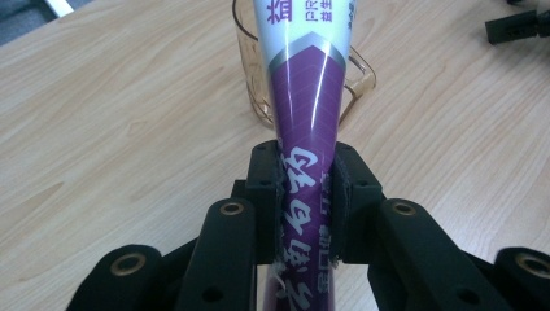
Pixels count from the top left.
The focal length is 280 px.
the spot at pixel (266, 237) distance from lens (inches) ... 3.2
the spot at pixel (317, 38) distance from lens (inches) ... 3.3
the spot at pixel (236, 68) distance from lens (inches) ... 11.3
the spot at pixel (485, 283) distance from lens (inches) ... 2.0
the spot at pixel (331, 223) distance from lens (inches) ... 3.4
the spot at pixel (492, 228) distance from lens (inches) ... 8.4
